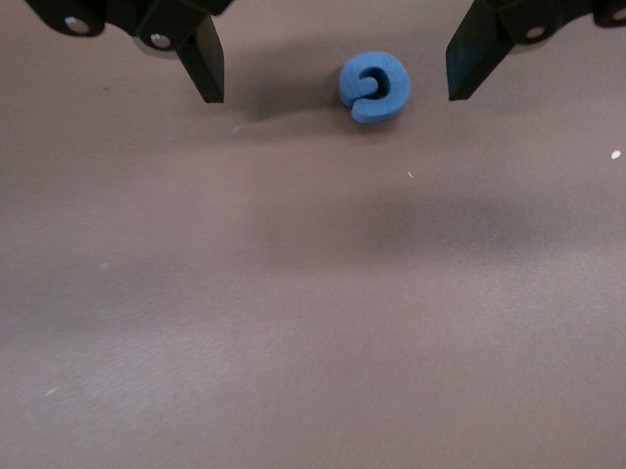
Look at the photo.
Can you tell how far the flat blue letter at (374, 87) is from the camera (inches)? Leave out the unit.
6.7
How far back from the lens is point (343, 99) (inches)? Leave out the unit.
6.8
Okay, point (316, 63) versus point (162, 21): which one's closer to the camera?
point (162, 21)
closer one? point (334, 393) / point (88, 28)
point (88, 28)
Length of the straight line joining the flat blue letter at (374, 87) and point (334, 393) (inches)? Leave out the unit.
5.3
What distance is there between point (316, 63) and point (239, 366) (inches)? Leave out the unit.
5.6
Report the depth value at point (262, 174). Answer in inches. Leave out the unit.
6.6
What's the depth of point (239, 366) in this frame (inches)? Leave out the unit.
6.1
